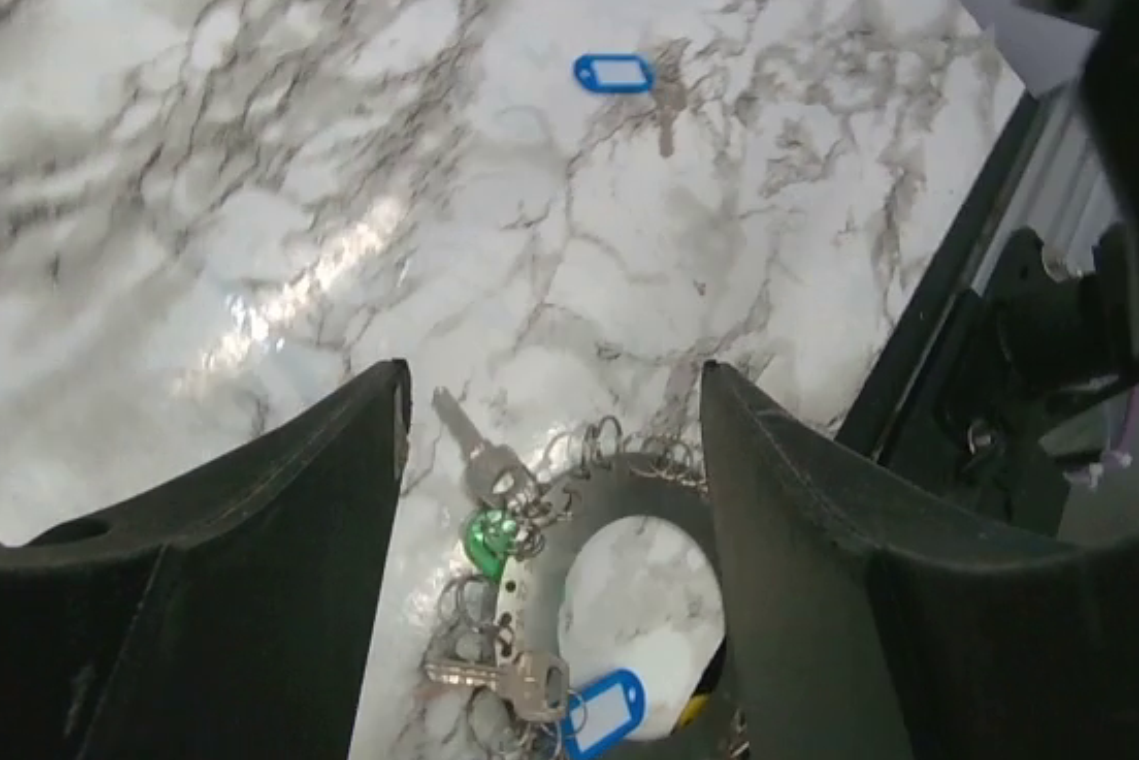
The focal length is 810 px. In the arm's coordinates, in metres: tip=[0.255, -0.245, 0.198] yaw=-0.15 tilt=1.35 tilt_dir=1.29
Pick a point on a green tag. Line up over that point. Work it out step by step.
Green tag: pixel (492, 529)
Going straight down, the gripper lands at: (337, 516)
Error right in the picture ≈ 0.059 m
Error up in the picture ≈ -0.001 m
Picture right, in the arm's axes = (cos(yaw), sin(yaw)) = (cos(-0.15), sin(-0.15)) = (0.989, -0.149)
Picture up, in the arm's axes = (-sin(yaw), cos(yaw)) = (0.149, 0.989)
Move = error right × picture right + error up × picture up = 0.059 × (0.989, -0.149) + (-0.001) × (0.149, 0.989) = (0.058, -0.010) m
Goal = tip + move = (0.255, -0.245) + (0.058, -0.010) = (0.313, -0.255) m
Distance to move = √(0.058² + (-0.010)²) = 0.059 m
Lined up already (within 0.02 m)? 0.059 ≥ 0.02, so no
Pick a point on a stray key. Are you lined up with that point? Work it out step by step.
Stray key: pixel (502, 482)
Going straight down, the gripper lands at: (337, 516)
Error right in the picture ≈ 0.063 m
Error up in the picture ≈ 0.018 m
Picture right, in the arm's axes = (cos(yaw), sin(yaw)) = (cos(-0.15), sin(-0.15)) = (0.989, -0.149)
Picture up, in the arm's axes = (-sin(yaw), cos(yaw)) = (0.149, 0.989)
Move = error right × picture right + error up × picture up = 0.063 × (0.989, -0.149) + 0.018 × (0.149, 0.989) = (0.065, 0.008) m
Goal = tip + move = (0.255, -0.245) + (0.065, 0.008) = (0.320, -0.237) m
Distance to move = √(0.065² + 0.008²) = 0.065 m
Lined up (within 0.02 m)? 0.065 ≥ 0.02, so no
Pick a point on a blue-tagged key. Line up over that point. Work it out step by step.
Blue-tagged key: pixel (603, 73)
Going straight down, the gripper lands at: (337, 516)
Error right in the picture ≈ 0.106 m
Error up in the picture ≈ 0.230 m
Picture right, in the arm's axes = (cos(yaw), sin(yaw)) = (cos(-0.15), sin(-0.15)) = (0.989, -0.149)
Picture up, in the arm's axes = (-sin(yaw), cos(yaw)) = (0.149, 0.989)
Move = error right × picture right + error up × picture up = 0.106 × (0.989, -0.149) + 0.230 × (0.149, 0.989) = (0.139, 0.212) m
Goal = tip + move = (0.255, -0.245) + (0.139, 0.212) = (0.394, -0.033) m
Distance to move = √(0.139² + 0.212²) = 0.254 m
Lined up already (within 0.02 m)? 0.254 ≥ 0.02, so no
